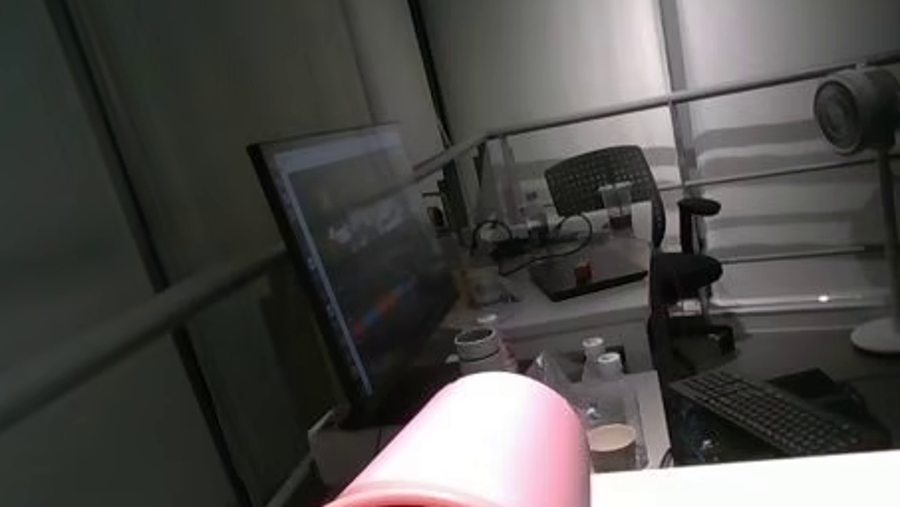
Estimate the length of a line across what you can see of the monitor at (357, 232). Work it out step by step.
Actual size ≈ 36.7 cm
Opposite edges: (321, 134), (408, 367)
Size in the image = √((408 - 321)² + (367 - 134)²) = 249 px
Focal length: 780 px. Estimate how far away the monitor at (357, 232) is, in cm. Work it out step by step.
Distance = focal length × actual size / size in the image = 780 × 36.7 / 249 = 115.0 cm
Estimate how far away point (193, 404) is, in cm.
130.3
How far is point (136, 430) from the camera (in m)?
1.16
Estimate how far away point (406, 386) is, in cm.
136.5
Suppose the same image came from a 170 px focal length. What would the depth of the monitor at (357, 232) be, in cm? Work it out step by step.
Distance = focal length × actual size / size in the image = 170 × 36.7 / 249 = 25.1 cm
